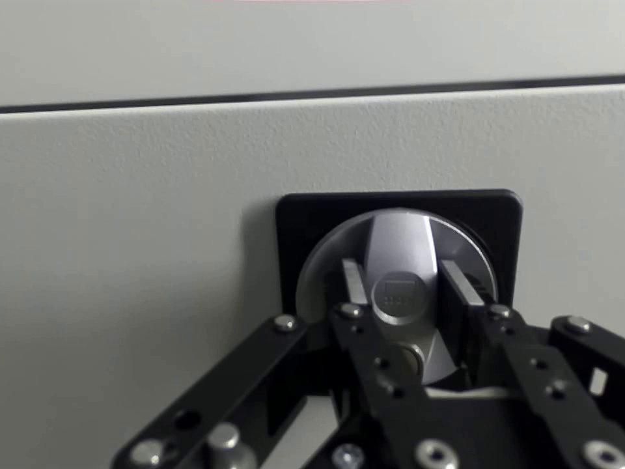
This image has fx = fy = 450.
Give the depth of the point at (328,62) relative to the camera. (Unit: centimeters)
21.8

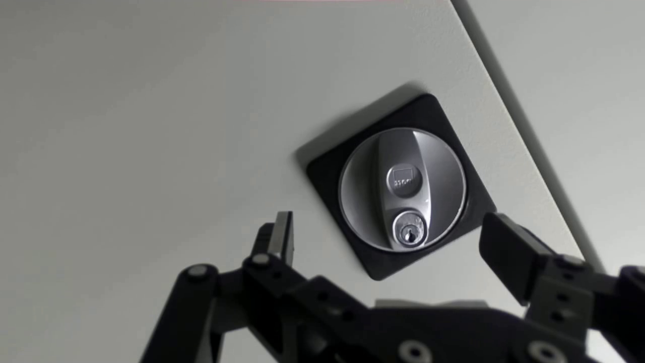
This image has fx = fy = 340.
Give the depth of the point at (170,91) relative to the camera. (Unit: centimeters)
20.0

